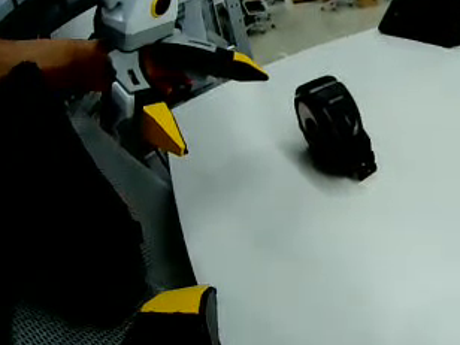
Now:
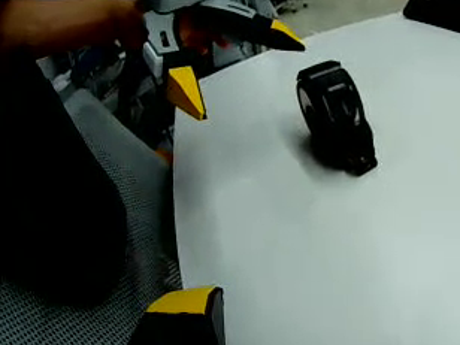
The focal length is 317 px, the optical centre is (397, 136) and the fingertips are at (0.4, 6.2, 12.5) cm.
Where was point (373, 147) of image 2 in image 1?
[372, 153]
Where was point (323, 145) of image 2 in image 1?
[323, 156]
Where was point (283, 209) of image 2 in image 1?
[287, 220]
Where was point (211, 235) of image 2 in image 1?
[217, 252]
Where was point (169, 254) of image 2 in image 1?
[180, 273]
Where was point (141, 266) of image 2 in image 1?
[156, 285]
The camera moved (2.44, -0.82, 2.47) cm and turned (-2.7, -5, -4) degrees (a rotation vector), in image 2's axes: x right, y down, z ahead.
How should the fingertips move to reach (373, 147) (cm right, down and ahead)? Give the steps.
In image 1: (372, 153)
Lens distortion: small
Without the rotation = (372, 153) rotated by (2.7, 5, 4) degrees = (399, 137)
Shift in x = 399 - 373 = 26 px
Pixels from centre = 399 - 397 = 2 px
Depth = (focal length * move right - pixels from centre * move ahead) / shift = (317 * 2.44 - 2 * 2.47) / 26 = (773.48 - 4.94) / 26 = 768.54 / 26 = 29.6 cm
Right of the camera = (x - centre x) * depth / focal length = (373 - 397) * 29.6 / 317 = -2.2 cm
Down from the camera = (y - centre y) * depth / focal length = (147 - 136) * 29.6 / 317 = 1.0 cm
Offset = (right, down, depth) - fingertips = (-2.2, 1.0, 29.6) - (0.4, 6.2, 12.5) = (-2.6, -5.2, 17.1) cm
If I closed now, would that point be between the fingertips? no
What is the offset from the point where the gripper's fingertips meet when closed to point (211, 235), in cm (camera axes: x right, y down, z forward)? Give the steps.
In image 1: (217, 252)
Lens distortion: too large to triangulate
Depth by eye ≈ 23.7 cm
Right of the camera ≈ -16.6 cm
Down from the camera ≈ 8.8 cm
Offset = (right, down, depth) - fingertips = (-16.6, 8.8, 23.7) - (0.4, 6.2, 12.5) = (-17.0, 2.6, 11.2) cm
If I closed now, would that point be between the fingertips? no
